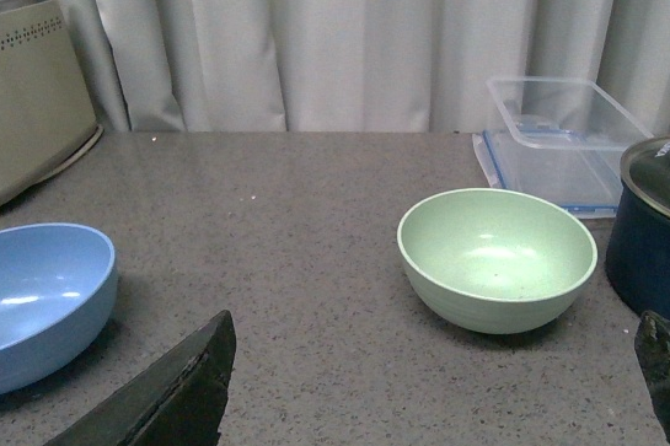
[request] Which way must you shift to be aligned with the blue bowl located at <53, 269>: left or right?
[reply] left
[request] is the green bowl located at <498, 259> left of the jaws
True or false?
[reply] false
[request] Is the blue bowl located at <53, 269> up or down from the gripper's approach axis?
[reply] down
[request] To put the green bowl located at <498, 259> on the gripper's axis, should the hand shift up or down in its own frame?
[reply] down
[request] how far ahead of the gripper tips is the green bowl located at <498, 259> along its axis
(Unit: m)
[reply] around 0.250 m
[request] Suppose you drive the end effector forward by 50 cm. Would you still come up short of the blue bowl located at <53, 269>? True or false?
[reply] false
